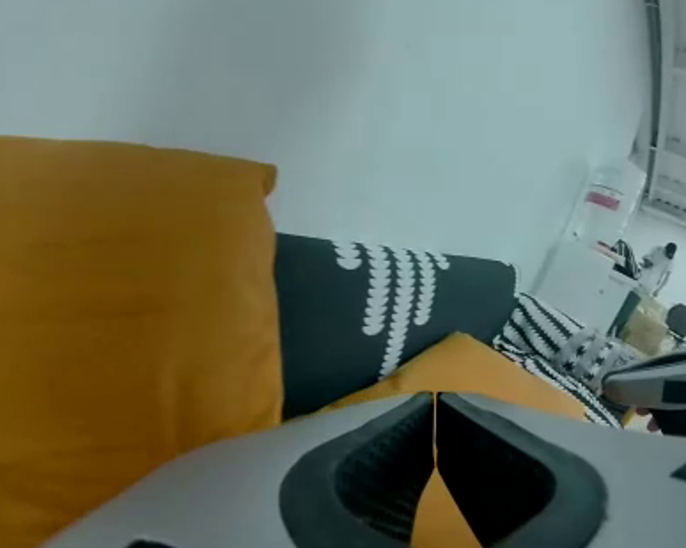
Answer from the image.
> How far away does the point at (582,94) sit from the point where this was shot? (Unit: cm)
Somewhere near 65.2 cm.
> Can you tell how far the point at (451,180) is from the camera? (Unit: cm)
The depth is 56.6 cm.
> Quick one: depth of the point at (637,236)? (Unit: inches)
That's 135.0 in.
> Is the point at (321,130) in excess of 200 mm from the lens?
yes
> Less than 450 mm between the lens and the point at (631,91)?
no
